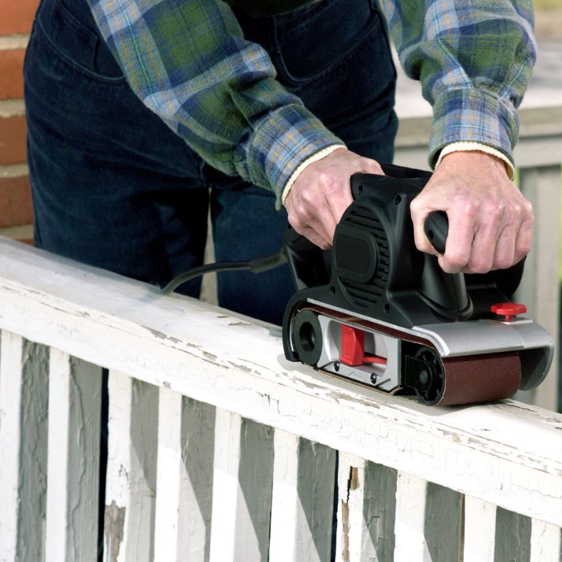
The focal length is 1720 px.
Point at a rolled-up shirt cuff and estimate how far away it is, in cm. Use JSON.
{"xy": [477, 148], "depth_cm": 180.8}
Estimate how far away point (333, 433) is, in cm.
180.2
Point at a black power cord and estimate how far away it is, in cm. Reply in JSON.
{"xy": [227, 267], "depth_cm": 206.0}
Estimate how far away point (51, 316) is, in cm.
206.8
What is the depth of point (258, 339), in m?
1.940
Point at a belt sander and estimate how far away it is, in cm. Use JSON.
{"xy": [407, 308], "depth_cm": 173.4}
